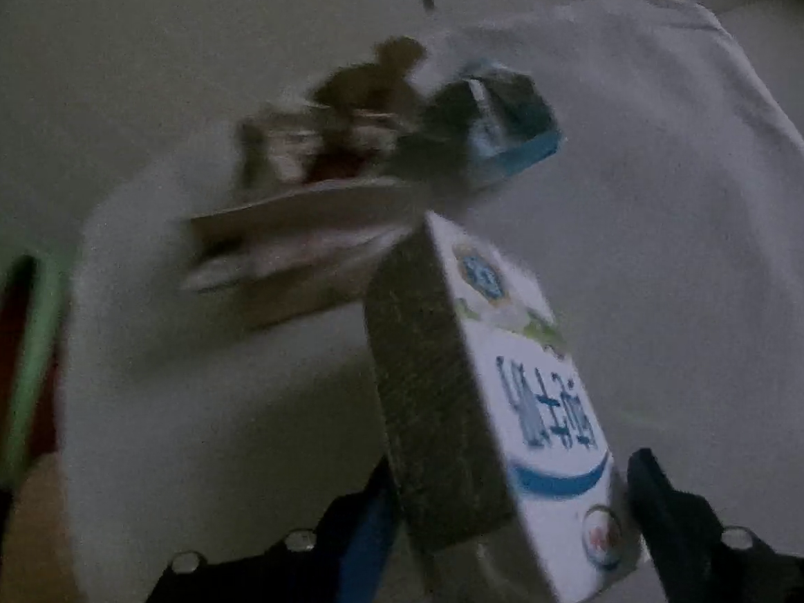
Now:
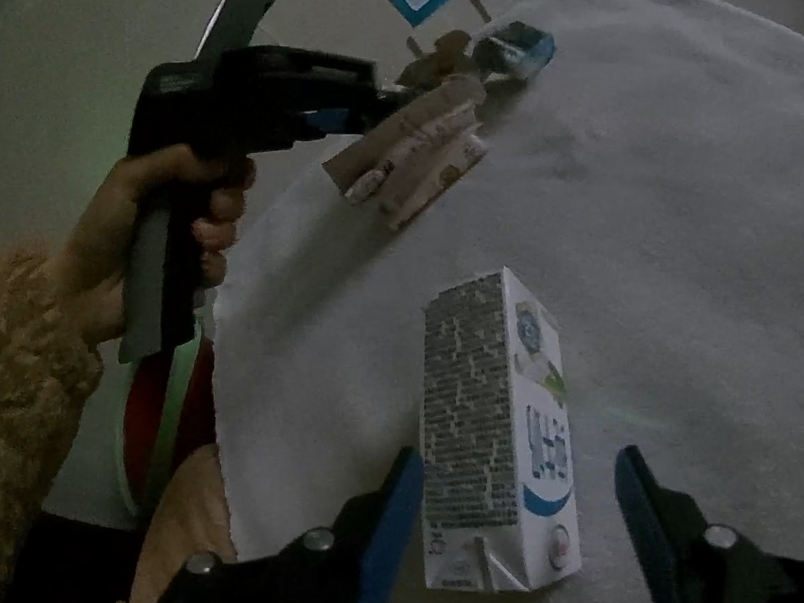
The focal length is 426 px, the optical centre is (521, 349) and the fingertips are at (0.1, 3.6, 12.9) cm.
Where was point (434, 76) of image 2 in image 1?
[362, 103]
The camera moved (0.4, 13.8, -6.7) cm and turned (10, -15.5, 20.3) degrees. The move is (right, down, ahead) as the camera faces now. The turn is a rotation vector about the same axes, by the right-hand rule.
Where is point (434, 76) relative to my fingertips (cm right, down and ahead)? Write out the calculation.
Match in image 1: (362, 103)
Lens distortion: too large to triangulate
Depth ~ 23.9 cm
Right of the camera ~ -5.9 cm
Down from the camera ~ -18.4 cm
Offset = (right, down, depth) - fingertips = (-5.9, -18.4, 23.9) - (0.1, 3.6, 12.9) = (-6.0, -22.0, 11.0) cm
Between the fingers? no
